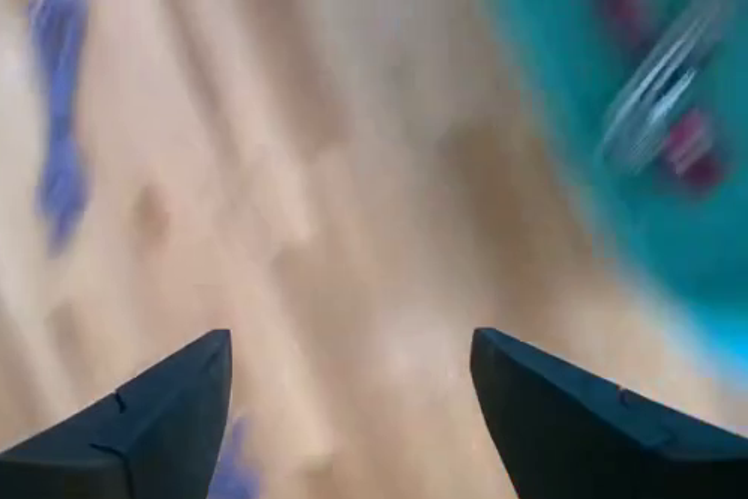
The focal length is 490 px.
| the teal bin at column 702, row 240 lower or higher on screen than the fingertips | higher |
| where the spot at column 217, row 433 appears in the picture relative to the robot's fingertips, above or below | below |
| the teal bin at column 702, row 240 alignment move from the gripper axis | 19.8 cm to the right, 2.3 cm down |
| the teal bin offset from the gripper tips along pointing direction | 15.2 cm |
